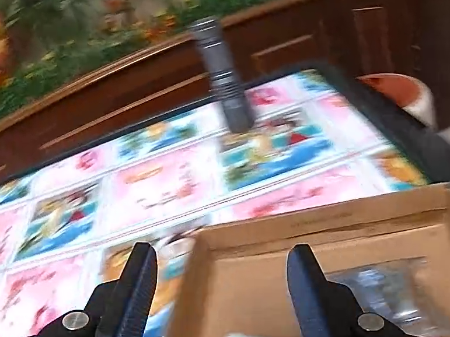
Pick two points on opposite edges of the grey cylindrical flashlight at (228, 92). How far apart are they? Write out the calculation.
Real span ≈ 15.6 cm
Opposite edges: (201, 19), (244, 133)
Span in the image = √((244 − 201)² + (133 − 19)²) = 122 px
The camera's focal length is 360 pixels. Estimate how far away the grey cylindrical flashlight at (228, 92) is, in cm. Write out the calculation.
Distance = focal length × real span / span in the image = 360 × 15.6 / 122 = 46.0 cm
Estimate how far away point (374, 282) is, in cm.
20.1
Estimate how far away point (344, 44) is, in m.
1.289
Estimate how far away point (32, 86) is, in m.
1.202
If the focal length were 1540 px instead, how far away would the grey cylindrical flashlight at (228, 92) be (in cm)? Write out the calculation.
Distance = focal length × real span / span in the image = 1540 × 15.6 / 122 = 196.9 cm
